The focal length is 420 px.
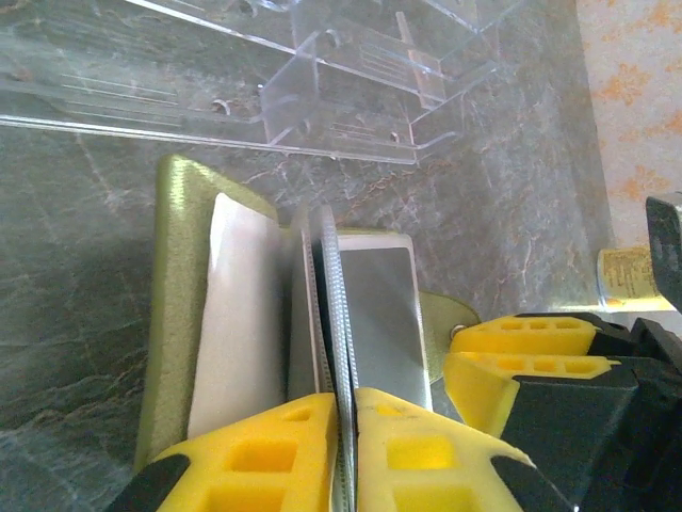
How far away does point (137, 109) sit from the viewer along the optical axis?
0.401 feet

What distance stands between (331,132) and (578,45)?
526mm

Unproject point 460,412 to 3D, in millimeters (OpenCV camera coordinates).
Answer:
(53, 66, 177)

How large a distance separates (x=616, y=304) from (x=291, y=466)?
514 millimetres

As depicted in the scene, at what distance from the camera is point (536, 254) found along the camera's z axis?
1.116 feet

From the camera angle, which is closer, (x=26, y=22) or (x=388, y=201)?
(x=26, y=22)

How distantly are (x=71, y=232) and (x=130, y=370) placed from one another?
0.040m

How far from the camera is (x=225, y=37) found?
147 millimetres

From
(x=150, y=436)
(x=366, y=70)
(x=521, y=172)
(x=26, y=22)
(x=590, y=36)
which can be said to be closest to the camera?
(x=150, y=436)

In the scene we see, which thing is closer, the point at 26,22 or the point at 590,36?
the point at 26,22

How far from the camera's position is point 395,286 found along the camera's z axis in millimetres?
173

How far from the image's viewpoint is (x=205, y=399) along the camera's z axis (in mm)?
87

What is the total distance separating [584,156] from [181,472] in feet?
1.829

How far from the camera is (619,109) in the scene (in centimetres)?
56.2

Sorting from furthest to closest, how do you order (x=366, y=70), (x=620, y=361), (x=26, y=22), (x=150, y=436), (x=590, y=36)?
(x=590, y=36)
(x=366, y=70)
(x=620, y=361)
(x=26, y=22)
(x=150, y=436)

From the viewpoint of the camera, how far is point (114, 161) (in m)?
0.117

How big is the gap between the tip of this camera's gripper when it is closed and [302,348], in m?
0.018

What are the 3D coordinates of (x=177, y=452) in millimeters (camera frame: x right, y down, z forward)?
(-25, 31, 65)

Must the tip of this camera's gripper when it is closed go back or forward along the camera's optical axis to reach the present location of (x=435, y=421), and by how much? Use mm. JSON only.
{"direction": "back", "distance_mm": 20}

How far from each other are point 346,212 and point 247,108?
0.196 ft

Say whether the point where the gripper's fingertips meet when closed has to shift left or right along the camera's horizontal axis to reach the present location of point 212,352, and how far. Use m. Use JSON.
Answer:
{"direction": "left", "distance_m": 0.028}

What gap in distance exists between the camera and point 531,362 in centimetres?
16.4

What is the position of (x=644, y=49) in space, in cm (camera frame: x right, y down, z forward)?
(40.3, -27.1, 54.4)

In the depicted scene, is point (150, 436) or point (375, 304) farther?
point (375, 304)

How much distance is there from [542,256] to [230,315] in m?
0.322

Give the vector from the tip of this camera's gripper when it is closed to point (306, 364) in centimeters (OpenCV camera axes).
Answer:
(-0.8, -0.9, 0.7)

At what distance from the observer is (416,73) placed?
0.742 ft
